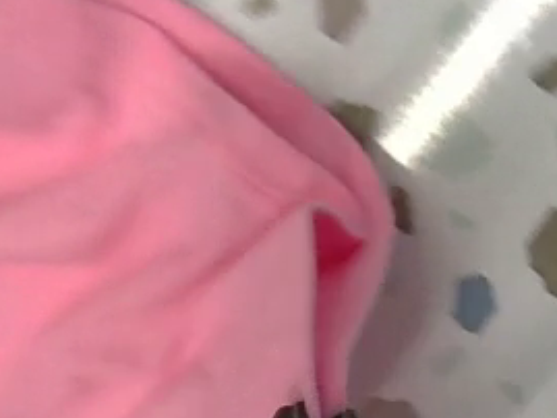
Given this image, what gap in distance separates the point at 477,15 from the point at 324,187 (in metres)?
0.057

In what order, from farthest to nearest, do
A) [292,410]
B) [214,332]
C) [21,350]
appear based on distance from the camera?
[21,350], [214,332], [292,410]

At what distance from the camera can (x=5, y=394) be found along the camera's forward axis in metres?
0.267

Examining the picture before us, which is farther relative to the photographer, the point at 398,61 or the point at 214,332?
the point at 214,332

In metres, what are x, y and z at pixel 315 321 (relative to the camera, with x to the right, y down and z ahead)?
(0.010, 0.031, 0.222)

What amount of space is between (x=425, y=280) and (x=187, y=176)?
7.2cm

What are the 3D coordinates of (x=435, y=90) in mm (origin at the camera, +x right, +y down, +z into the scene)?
(41, -30, 213)

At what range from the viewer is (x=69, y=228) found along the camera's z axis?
0.249m

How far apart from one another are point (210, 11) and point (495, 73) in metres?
0.080

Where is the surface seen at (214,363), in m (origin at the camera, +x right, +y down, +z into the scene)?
(-0.019, 0.046, 0.240)

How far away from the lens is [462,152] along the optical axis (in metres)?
0.212

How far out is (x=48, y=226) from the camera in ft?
0.824

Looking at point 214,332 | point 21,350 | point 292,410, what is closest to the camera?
point 292,410

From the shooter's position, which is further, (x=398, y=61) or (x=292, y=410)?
(x=398, y=61)

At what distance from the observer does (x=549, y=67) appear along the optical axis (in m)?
0.203

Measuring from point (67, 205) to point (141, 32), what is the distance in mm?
55

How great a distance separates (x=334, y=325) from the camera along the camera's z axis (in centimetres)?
22.1

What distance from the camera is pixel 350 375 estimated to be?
0.225 metres

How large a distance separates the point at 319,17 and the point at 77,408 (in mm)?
141

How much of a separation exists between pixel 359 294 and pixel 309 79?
59mm

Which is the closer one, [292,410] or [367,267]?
[292,410]

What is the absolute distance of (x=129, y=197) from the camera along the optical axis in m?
0.241

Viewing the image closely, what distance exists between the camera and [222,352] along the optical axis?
0.238 meters
